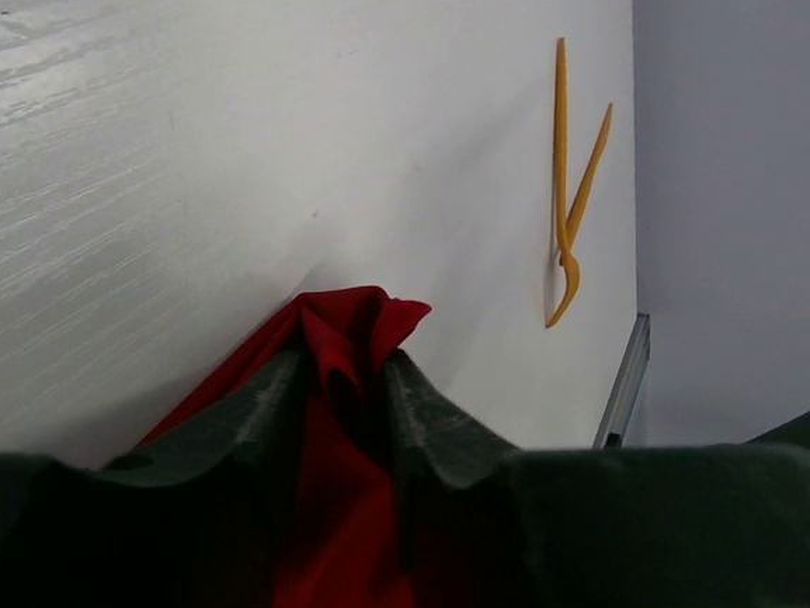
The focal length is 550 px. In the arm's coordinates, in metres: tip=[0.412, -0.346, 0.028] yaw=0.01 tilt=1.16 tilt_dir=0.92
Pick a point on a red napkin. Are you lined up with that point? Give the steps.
Red napkin: at (340, 576)
Where the gripper would land, going straight down: (343, 355)
Offset right in the image ≈ 0.000 m
Offset up in the image ≈ -0.064 m
Image right, in the arm's axes = (cos(yaw), sin(yaw)) = (cos(0.01), sin(0.01)) = (1.000, 0.010)
Image up, in the arm's axes = (-sin(yaw), cos(yaw)) = (-0.010, 1.000)
Move = offset right × image right + offset up × image up = 0.000 × (1.000, 0.010) + (-0.064) × (-0.010, 1.000) = (0.001, -0.064) m
Target = tip + move = (0.412, -0.346) + (0.001, -0.064) = (0.413, -0.410) m
Length of the move = √(0.001² + (-0.064)²) = 0.064 m
Lined up (within 0.02 m)? 0.064 ≥ 0.02, so no
